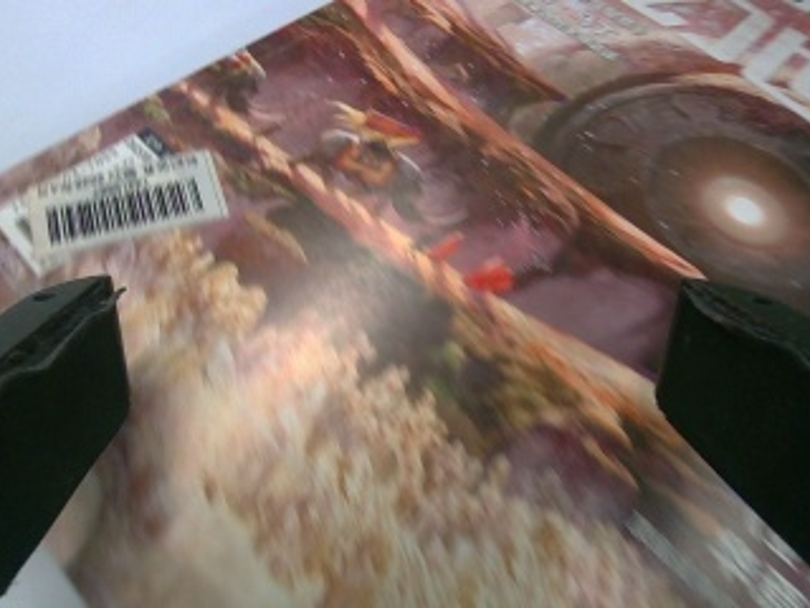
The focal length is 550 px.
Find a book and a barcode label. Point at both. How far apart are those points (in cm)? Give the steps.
Book: at (477, 163), depth: about 13.6 cm
Barcode label: at (158, 196), depth: about 12.2 cm
Difference in the image plane: about 7.5 cm
Depth difference = 13.6 - 12.2 = 1.4 cm
Distance = sqrt(difference in the image plane^2 + depth difference^2) = sqrt(7.5^2 + 1.4^2) = 7.6 cm
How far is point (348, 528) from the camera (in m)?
0.094
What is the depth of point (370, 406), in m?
0.105
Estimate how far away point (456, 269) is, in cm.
12.1
